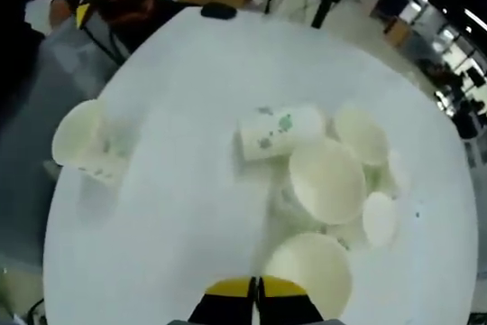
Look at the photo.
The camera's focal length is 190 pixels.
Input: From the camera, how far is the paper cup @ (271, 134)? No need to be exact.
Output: approximately 176 millimetres
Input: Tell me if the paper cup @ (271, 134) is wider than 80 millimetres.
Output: nope
